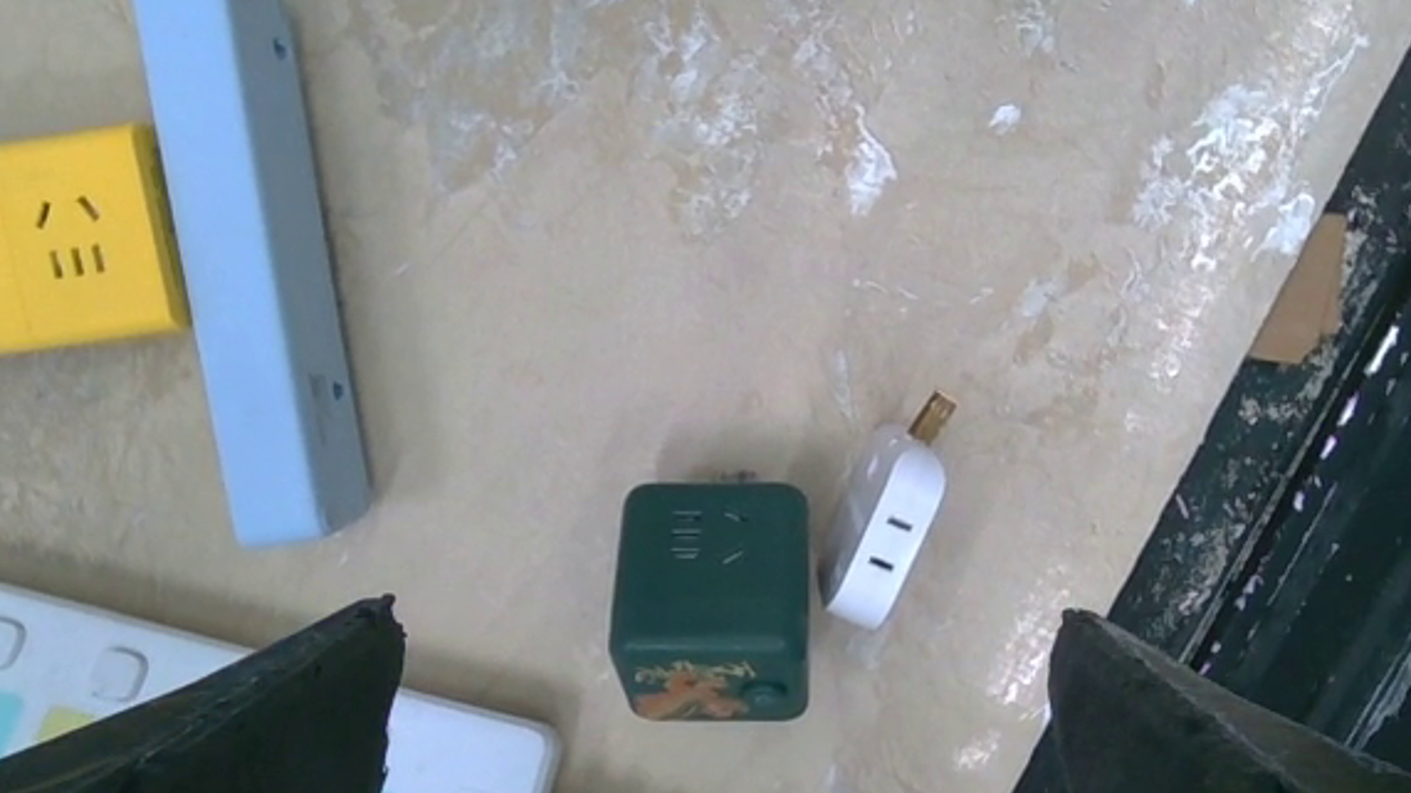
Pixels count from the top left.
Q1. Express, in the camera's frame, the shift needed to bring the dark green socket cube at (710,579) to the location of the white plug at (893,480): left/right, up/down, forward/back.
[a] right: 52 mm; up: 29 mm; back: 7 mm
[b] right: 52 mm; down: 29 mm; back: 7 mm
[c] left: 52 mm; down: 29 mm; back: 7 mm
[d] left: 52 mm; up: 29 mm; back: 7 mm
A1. [a]

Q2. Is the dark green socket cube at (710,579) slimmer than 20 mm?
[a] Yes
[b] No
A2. [b]

